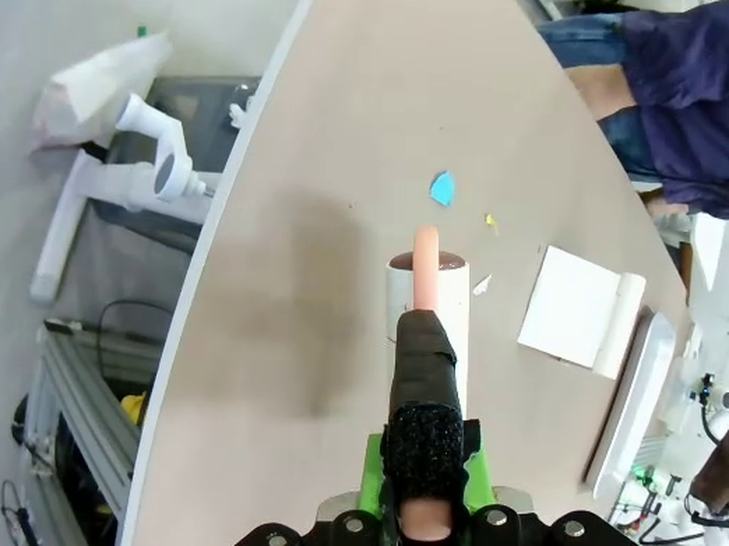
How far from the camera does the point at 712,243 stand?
127.8 centimetres

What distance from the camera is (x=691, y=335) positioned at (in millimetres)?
2035

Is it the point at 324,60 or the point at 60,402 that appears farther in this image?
the point at 60,402

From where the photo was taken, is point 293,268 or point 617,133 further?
point 617,133

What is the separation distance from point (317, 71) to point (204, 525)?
26.7 centimetres

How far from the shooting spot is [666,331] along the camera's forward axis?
0.898 metres

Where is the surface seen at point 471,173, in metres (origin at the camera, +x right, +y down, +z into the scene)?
(0.079, -0.074, 0.368)

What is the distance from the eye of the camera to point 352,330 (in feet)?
1.047

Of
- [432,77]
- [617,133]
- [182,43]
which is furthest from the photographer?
[182,43]

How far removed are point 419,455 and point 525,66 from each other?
1.212ft

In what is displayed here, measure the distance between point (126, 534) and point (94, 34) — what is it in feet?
3.316

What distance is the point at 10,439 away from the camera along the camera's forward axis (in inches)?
35.62

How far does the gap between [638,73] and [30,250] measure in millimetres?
1119

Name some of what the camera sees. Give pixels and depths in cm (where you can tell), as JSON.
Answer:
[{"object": "table", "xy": [356, 124], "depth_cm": 28.6}, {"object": "blue scrap", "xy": [442, 187], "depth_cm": 34.9}, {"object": "white lint roller", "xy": [454, 314]}]

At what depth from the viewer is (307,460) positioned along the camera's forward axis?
31.5cm

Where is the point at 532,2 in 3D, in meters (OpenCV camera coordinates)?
(0.653, -1.083, 1.741)

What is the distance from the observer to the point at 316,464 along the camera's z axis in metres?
0.321

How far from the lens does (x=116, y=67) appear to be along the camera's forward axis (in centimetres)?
82.5
